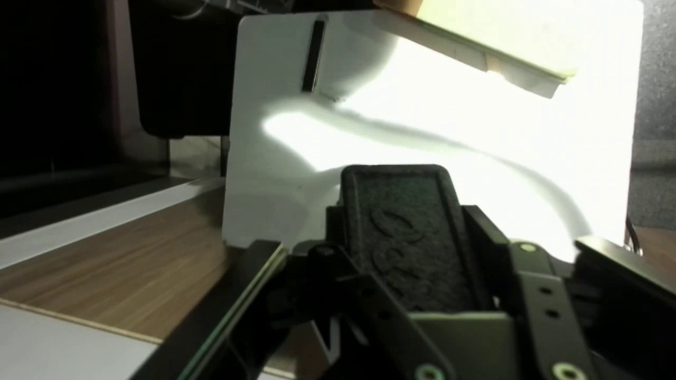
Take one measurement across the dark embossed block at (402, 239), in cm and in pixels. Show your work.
True size ≈ 4.8 cm
Edges: (342, 243), (466, 235)
Size in the image = √((466 − 342)² + (243 − 235)²) = 124 px
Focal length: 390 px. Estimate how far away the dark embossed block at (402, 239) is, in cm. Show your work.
Distance = focal length × true size ÷ size in the image = 390 × 4.8 ÷ 124 = 15.1 cm
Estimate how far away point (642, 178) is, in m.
1.077
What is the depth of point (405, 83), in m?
0.295
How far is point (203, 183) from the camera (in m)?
1.336
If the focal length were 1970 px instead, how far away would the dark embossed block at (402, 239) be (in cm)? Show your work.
Distance = focal length × true size ÷ size in the image = 1970 × 4.8 ÷ 124 = 76.3 cm
